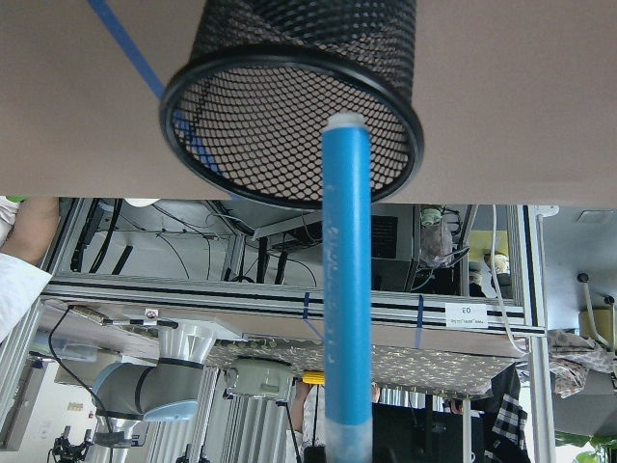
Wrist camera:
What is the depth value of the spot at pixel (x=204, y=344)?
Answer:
That's 1155 mm.
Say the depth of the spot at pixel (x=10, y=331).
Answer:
Looks like 1065 mm.
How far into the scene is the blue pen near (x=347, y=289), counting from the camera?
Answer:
121 mm or so.
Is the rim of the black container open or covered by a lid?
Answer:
Open
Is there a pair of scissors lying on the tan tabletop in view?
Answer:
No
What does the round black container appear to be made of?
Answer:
Metal mesh
